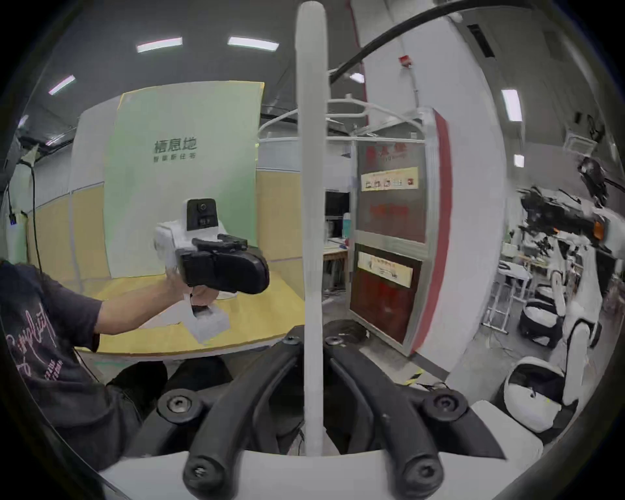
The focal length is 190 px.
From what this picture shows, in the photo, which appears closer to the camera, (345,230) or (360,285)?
(360,285)

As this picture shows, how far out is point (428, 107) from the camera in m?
0.662

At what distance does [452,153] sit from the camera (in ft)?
2.565

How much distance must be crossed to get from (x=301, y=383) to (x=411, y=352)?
125.9 centimetres

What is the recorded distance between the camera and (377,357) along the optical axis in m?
1.236

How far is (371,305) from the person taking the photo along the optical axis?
1.251 metres

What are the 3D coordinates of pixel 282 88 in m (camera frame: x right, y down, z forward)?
(-0.823, -4.395, 3.702)

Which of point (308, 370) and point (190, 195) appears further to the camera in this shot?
point (190, 195)

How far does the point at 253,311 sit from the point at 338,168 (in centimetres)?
659.5

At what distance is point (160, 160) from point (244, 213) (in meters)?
0.699

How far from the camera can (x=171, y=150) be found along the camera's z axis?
0.846m

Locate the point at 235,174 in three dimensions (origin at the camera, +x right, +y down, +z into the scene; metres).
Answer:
(-0.504, -0.496, 1.078)

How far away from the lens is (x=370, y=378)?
0.198 ft

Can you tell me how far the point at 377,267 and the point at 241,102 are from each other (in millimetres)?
1501

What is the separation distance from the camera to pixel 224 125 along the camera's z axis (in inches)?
38.20

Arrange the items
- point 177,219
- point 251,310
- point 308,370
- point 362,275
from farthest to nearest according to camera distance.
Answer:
point 362,275, point 177,219, point 251,310, point 308,370

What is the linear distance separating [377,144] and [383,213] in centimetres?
46.9

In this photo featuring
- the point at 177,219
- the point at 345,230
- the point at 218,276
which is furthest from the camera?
the point at 345,230

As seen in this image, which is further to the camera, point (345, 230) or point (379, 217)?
point (345, 230)

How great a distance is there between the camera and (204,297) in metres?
0.243

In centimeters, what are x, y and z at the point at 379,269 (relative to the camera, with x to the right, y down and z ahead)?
(44.3, 12.7, 116.4)

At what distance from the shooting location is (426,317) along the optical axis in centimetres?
93.8

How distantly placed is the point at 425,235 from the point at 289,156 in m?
5.458
